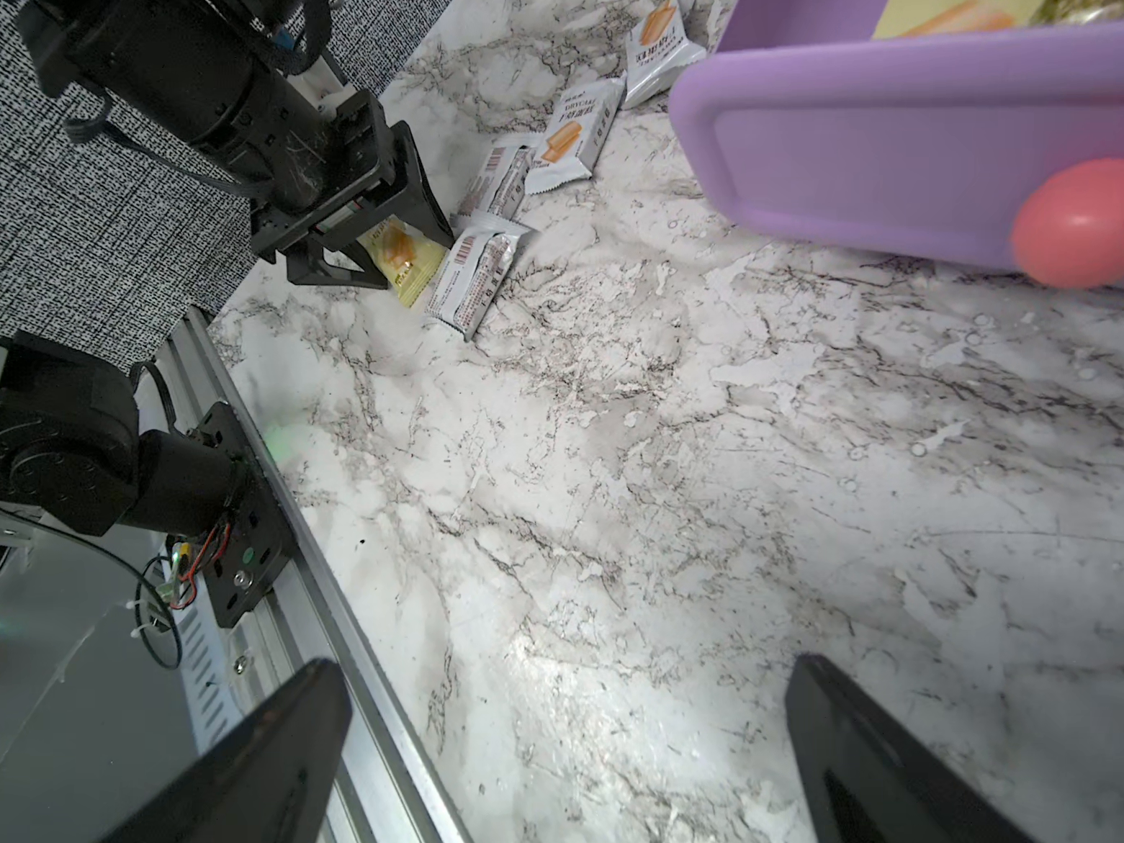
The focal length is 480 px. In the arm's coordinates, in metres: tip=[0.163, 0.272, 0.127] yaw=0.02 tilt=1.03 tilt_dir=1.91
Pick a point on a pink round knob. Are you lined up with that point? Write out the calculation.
Pink round knob: at (1094, 222)
Where the gripper would land, going straight down: (707, 692)
Offset right in the image: about 0.110 m
Offset up in the image: about 0.078 m
Image right, in the arm's axes = (cos(yaw), sin(yaw)) = (cos(0.02), sin(0.02)) = (1.000, 0.020)
Image up, in the arm's axes = (-sin(yaw), cos(yaw)) = (-0.020, 1.000)
Move = offset right * image right + offset up * image up = 0.110 * (1.000, 0.020) + 0.078 * (-0.020, 1.000) = (0.108, 0.080) m
New position = tip + move = (0.163, 0.272) + (0.108, 0.080) = (0.271, 0.352) m
Distance to move = sqrt(0.108^2 + 0.080^2) = 0.134 m
Lined up (within 0.02 m)? 0.134 >= 0.02, so no
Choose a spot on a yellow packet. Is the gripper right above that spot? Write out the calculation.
Yellow packet: at (407, 255)
Where the gripper would land, going straight down: (707, 692)
Offset right in the image: about -0.185 m
Offset up in the image: about 0.271 m
Image right, in the arm's axes = (cos(yaw), sin(yaw)) = (cos(0.02), sin(0.02)) = (1.000, 0.020)
Image up, in the arm's axes = (-sin(yaw), cos(yaw)) = (-0.020, 1.000)
Move = offset right * image right + offset up * image up = -0.185 * (1.000, 0.020) + 0.271 * (-0.020, 1.000) = (-0.190, 0.267) m
New position = tip + move = (0.163, 0.272) + (-0.190, 0.267) = (-0.027, 0.539) m
Distance to move = sqrt((-0.190)^2 + 0.267^2) = 0.328 m
Lined up (within 0.02 m)? 0.328 >= 0.02, so no
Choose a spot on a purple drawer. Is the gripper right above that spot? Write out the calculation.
Purple drawer: at (850, 141)
Where the gripper would land, going straight down: (707, 692)
Offset right in the image: about 0.075 m
Offset up in the image: about 0.116 m
Image right, in the arm's axes = (cos(yaw), sin(yaw)) = (cos(0.02), sin(0.02)) = (1.000, 0.020)
Image up, in the arm's axes = (-sin(yaw), cos(yaw)) = (-0.020, 1.000)
Move = offset right * image right + offset up * image up = 0.075 * (1.000, 0.020) + 0.116 * (-0.020, 1.000) = (0.073, 0.118) m
New position = tip + move = (0.163, 0.272) + (0.073, 0.118) = (0.236, 0.390) m
Distance to move = sqrt(0.073^2 + 0.118^2) = 0.139 m
Lined up (within 0.02 m)? 0.139 >= 0.02, so no
